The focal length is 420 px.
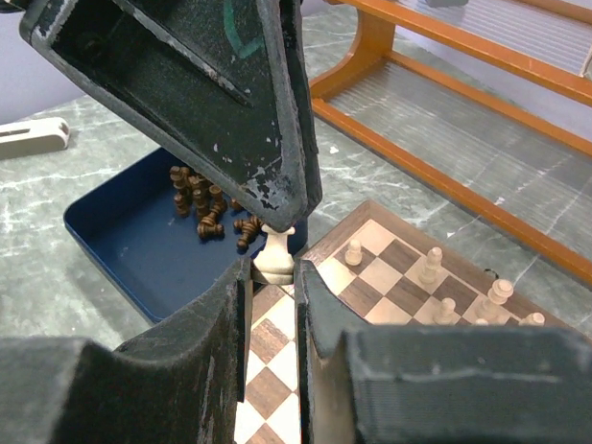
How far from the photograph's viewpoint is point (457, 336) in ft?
0.11

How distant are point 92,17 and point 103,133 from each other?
1.708 feet

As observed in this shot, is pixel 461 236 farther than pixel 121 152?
No

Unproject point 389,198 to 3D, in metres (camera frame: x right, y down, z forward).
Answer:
(0.108, -0.028, 0.486)

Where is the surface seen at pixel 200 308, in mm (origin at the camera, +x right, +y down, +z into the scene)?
(-23, 20, 99)

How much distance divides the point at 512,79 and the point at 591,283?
339 millimetres

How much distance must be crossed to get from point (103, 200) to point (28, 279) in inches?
4.45

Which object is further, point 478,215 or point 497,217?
point 478,215

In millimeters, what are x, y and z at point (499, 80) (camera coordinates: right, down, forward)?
(299, -209, 610)

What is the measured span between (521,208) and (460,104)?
7.57 inches

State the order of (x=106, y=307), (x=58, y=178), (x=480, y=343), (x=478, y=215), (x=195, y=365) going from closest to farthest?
(x=480, y=343) → (x=195, y=365) → (x=106, y=307) → (x=478, y=215) → (x=58, y=178)

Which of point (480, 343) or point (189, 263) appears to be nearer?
point (480, 343)

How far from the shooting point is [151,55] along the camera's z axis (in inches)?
4.60

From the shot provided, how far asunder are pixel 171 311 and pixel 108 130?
12.33 inches

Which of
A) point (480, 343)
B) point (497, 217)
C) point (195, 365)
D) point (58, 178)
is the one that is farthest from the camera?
point (58, 178)

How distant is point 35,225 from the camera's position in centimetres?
47.7

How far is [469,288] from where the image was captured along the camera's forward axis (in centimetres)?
38.2

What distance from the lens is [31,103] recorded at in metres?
0.61

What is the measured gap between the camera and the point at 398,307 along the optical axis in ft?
1.22

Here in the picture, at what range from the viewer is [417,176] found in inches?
19.90

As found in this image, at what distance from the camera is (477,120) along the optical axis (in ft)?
1.85

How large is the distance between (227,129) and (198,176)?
36.7 cm

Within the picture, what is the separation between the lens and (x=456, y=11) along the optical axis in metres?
0.45
